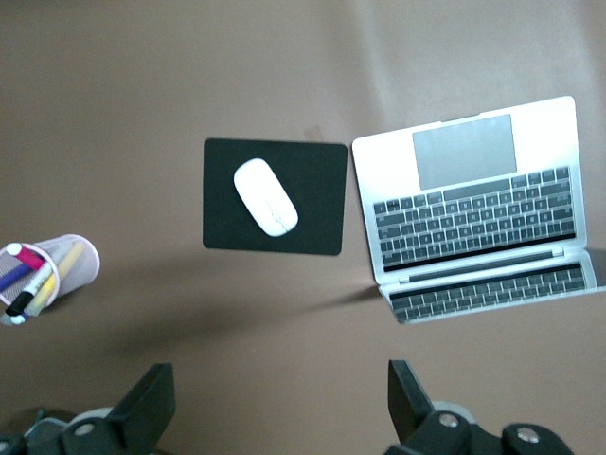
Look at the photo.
depth at pixel (57, 99) = 53.0 centimeters
measured distance pixel (124, 157) to pixel (94, 114) = 7.5 centimeters
pixel (124, 157) distance from viewpoint = 53.7 centimeters
pixel (70, 340) depth value = 58.4 centimeters
lens-to-pixel (233, 324) distance = 56.5 centimeters
pixel (432, 125) depth (from camera) = 50.3 centimeters
